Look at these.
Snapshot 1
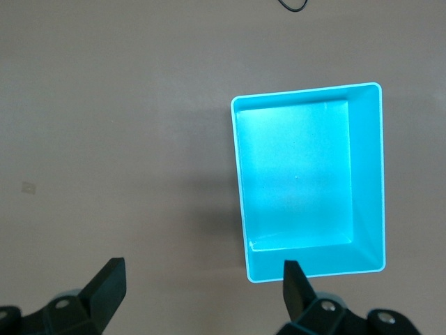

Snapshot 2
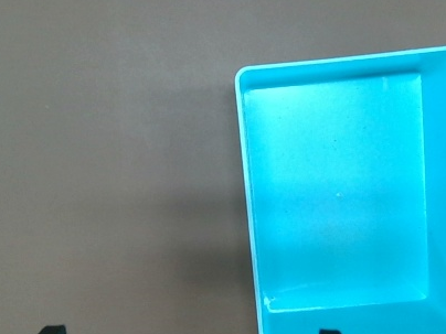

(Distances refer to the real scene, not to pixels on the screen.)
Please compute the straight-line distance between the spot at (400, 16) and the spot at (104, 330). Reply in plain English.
approx 550 mm

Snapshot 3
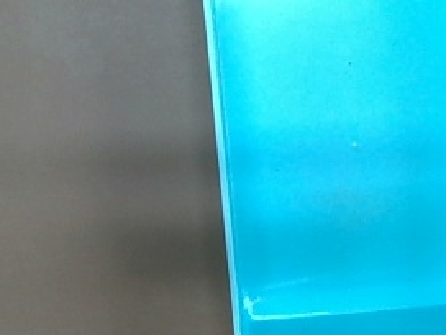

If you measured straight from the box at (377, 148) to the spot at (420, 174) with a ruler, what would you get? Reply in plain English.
Approximately 44 mm.

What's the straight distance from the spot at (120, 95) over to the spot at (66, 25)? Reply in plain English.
roughly 74 mm

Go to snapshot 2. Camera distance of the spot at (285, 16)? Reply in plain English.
Around 521 mm.

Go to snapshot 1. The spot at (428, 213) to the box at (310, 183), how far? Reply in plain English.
About 254 mm apart.

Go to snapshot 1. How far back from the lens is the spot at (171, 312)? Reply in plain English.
587 mm.

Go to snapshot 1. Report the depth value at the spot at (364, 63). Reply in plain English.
512 mm, roughly.

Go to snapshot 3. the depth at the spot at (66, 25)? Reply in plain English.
Estimated at 518 mm.

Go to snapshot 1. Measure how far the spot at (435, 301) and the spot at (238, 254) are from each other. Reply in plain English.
433 mm

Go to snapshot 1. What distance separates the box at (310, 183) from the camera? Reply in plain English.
543 mm or so.

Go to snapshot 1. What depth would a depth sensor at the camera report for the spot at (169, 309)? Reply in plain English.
Looks like 586 mm.

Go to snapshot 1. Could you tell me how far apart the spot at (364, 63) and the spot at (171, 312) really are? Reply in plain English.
approx 648 mm

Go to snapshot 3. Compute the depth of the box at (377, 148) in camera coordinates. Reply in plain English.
Roughly 549 mm.

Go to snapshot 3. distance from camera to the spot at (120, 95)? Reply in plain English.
Close to 531 mm.

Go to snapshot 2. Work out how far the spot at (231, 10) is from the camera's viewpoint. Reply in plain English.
Estimated at 522 mm.

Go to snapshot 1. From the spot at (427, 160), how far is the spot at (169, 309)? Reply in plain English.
They're about 619 mm apart.

